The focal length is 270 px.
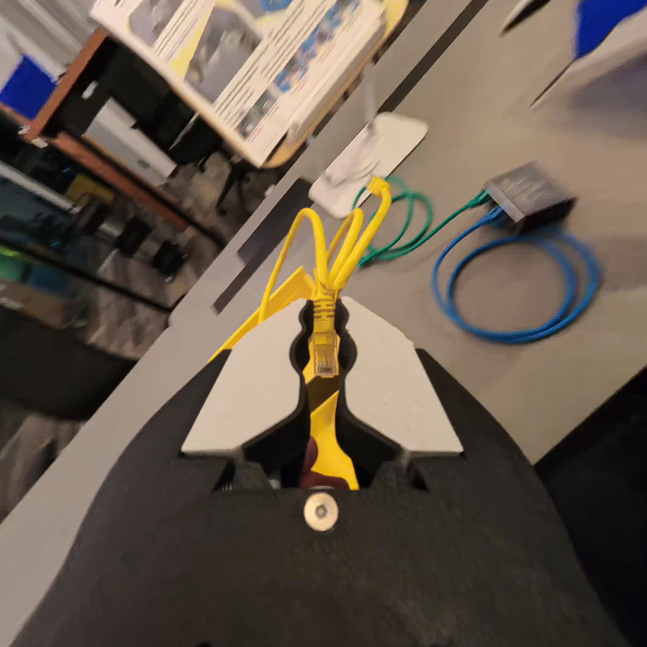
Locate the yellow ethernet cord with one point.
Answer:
(350, 241)

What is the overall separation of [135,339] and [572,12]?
9.452 feet

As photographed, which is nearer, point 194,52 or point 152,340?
point 194,52

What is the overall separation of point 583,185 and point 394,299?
0.867 feet

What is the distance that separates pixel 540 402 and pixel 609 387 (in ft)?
0.19

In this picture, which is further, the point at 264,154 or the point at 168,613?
the point at 264,154

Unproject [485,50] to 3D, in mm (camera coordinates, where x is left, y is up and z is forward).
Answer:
(-298, 505, 501)

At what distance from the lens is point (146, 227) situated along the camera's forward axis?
2.14m

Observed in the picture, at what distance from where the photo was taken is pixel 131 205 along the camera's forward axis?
13.373 ft

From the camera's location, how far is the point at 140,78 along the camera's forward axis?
1.66m

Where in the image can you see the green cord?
(445, 226)

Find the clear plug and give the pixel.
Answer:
[325,357]

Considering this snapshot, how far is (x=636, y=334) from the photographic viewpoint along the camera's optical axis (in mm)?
266

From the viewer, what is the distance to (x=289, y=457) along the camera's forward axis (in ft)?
0.24

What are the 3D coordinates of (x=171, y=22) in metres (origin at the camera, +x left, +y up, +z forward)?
(0.226, 0.447, 0.403)

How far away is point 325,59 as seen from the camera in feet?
1.33

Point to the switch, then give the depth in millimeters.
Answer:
(528,197), 331 millimeters

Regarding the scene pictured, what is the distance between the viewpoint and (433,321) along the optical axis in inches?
14.76

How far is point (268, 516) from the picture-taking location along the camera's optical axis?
48 mm

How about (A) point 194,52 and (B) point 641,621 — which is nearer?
(B) point 641,621

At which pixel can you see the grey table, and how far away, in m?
(490,367), 0.320 m

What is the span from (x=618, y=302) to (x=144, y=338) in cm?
272.8
